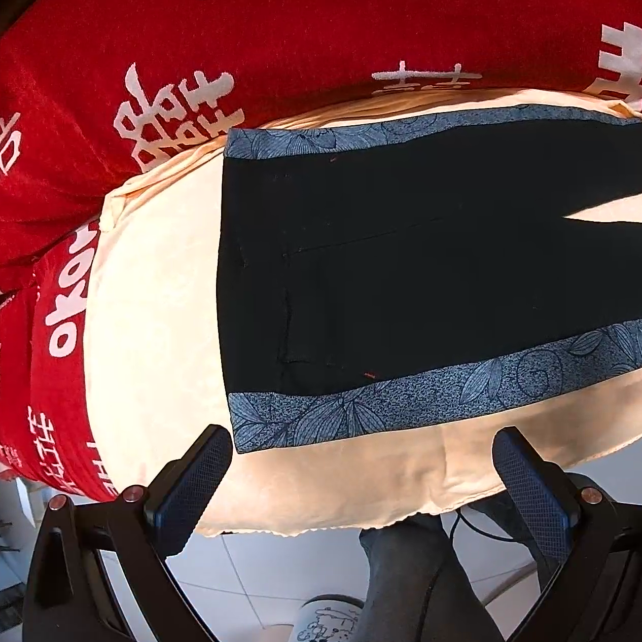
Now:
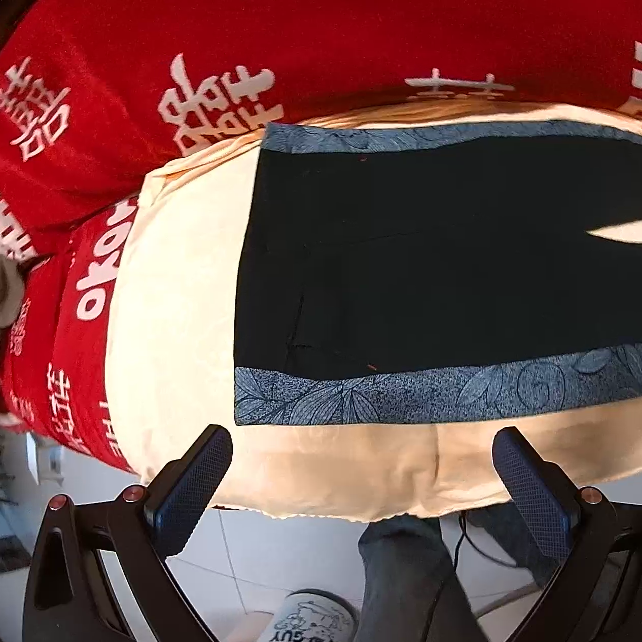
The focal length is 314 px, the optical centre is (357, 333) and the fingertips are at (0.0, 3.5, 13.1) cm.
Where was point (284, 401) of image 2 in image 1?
[285, 423]
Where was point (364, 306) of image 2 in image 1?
[355, 313]
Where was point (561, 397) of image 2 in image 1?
[559, 381]
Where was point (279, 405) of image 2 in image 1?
[280, 427]
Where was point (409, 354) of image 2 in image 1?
[407, 357]
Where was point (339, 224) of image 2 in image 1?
[316, 230]
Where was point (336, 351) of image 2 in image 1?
[330, 362]
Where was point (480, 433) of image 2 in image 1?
[485, 427]
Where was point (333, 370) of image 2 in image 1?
[331, 383]
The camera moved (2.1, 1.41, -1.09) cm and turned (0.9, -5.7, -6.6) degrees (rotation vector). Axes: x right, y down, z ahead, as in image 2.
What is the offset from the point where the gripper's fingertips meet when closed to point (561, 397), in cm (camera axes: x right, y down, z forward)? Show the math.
In image 1: (559, 381)
Lens distortion: large, but it mostly cancels out here
Without the rotation = (559, 381) rotated by (-0.9, 5.7, 6.6) degrees = (599, 416)
Shift in x = 599 - 561 = 38 px
Pixels from centre = 599 - 357 = 242 px
Depth = (focal length · move right - pixels from centre · move ahead) / shift = (314 · 2.1 - 242 · (-1.09)) / 38 = (659.4 - (-263.78)) / 38 = 923.18 / 38 = 24.3 cm
Right of the camera ≈ 18.9 cm
Down from the camera ≈ 5.9 cm
Offset = (right, down, depth) - fingertips = (18.9, 5.9, 24.3) - (0.0, 3.5, 13.1) = (18.9, 2.4, 11.2) cm
Between the fingers? no
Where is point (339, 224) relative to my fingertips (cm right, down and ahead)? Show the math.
In image 1: (316, 230)
Lens distortion: small
Without the rotation = (316, 230) rotated by (-0.9, 5.7, 6.6) degrees = (359, 234)
Shift in x = 359 - 339 = 20 px
Pixels from centre = 359 - 357 = 2 px
Depth = (focal length · move right - pixels from centre · move ahead) / shift = (314 · 2.1 - 2 · (-1.09)) / 20 = (659.4 - (-2.18)) / 20 = 661.58 / 20 = 33.1 cm
Right of the camera ≈ -2.1 cm
Down from the camera ≈ -12.0 cm
Offset = (right, down, depth) - fingertips = (-2.1, -12.0, 33.1) - (0.0, 3.5, 13.1) = (-2.1, -15.5, 20.0) cm
Between the fingers? no
